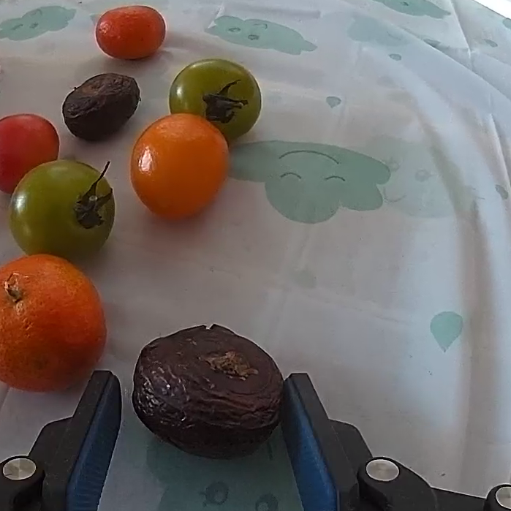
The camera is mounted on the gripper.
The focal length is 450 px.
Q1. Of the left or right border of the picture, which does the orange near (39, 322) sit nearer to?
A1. Left.

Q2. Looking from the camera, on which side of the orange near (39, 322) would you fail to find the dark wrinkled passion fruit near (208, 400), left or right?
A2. Left.

